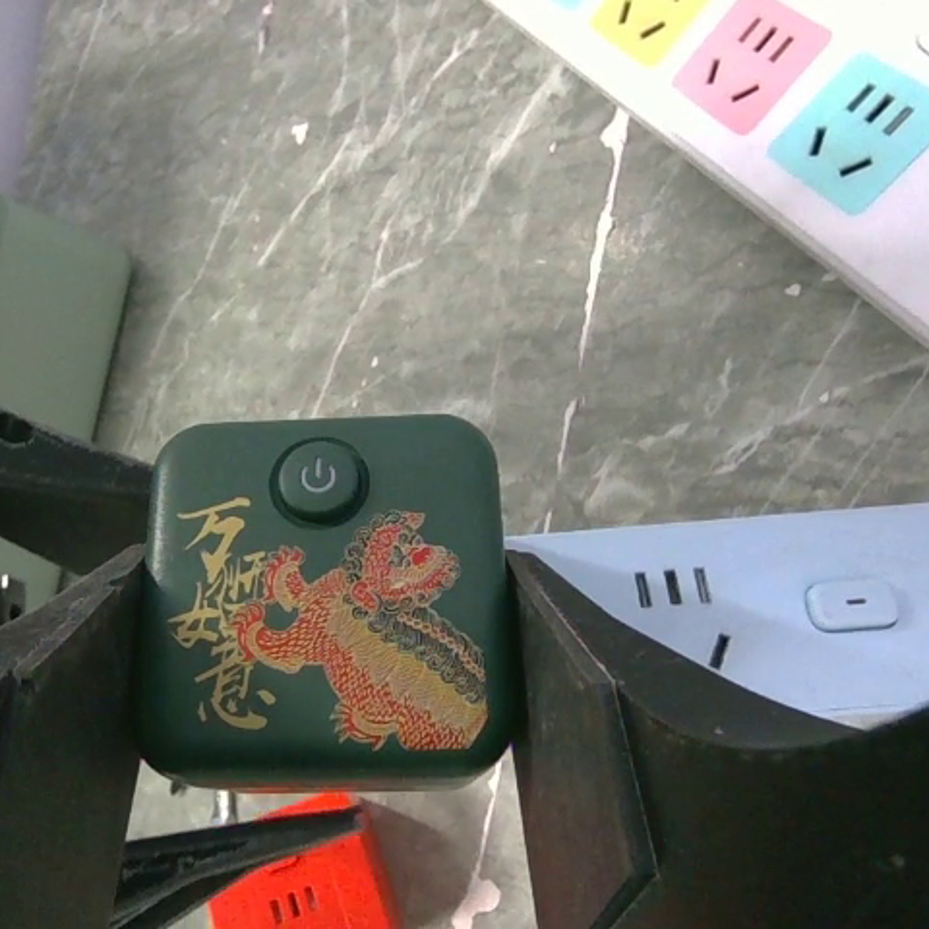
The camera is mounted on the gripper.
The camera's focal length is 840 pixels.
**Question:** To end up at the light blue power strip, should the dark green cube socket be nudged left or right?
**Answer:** right

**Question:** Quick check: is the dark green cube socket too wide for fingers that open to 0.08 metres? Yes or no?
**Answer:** No

